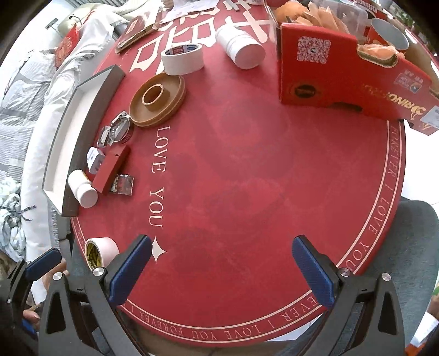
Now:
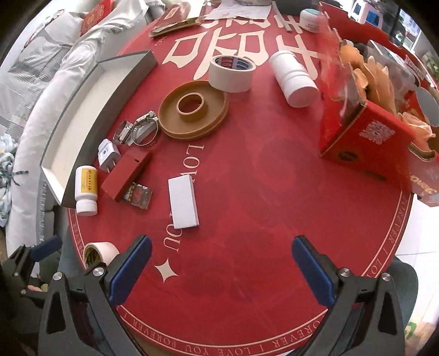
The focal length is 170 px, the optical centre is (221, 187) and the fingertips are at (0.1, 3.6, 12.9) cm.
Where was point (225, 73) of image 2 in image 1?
[176, 60]
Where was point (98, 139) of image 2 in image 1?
[85, 150]
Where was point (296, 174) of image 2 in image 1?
[259, 125]
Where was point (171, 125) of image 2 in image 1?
[141, 117]
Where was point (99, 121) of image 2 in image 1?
[82, 135]
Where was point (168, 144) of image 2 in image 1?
[141, 134]
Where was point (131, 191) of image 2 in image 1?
[116, 182]
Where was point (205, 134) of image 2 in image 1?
[168, 115]
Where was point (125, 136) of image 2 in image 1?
[106, 138]
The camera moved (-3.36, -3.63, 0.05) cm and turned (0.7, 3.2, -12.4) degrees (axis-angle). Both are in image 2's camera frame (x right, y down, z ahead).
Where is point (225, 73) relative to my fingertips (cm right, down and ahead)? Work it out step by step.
In image 1: (176, 60)
Lens distortion: too large to triangulate
Depth by eye ≈ 14.9 cm
Right of the camera ≈ 0.4 cm
Down from the camera ≈ -12.0 cm
From the fingertips = (right, down, depth) − fingertips = (0.4, -12.0, 14.9) − (0.1, 3.6, 12.9) = (0.3, -15.6, 2.0) cm
Between the fingers? no
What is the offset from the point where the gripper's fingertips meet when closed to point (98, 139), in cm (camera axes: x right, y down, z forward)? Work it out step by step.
In image 1: (85, 150)
Lens distortion: too large to triangulate
Depth by eye ≈ 19.9 cm
Right of the camera ≈ -18.6 cm
Down from the camera ≈ -7.2 cm
From the fingertips = (right, down, depth) − fingertips = (-18.6, -7.2, 19.9) − (0.1, 3.6, 12.9) = (-18.7, -10.8, 7.0) cm
Between the fingers? no
